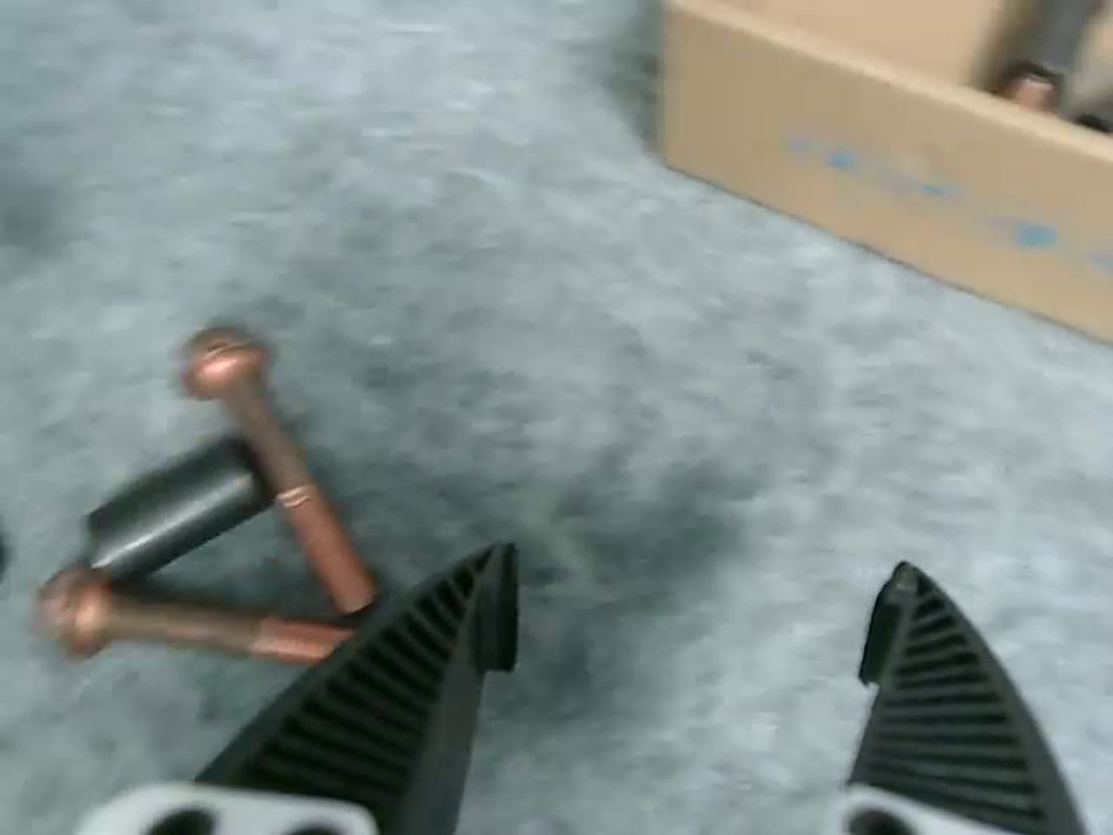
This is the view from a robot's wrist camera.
- What's the minimum gripper opening that fits around the black sleeve? (Unit: inches) Digits only.
= 0.7
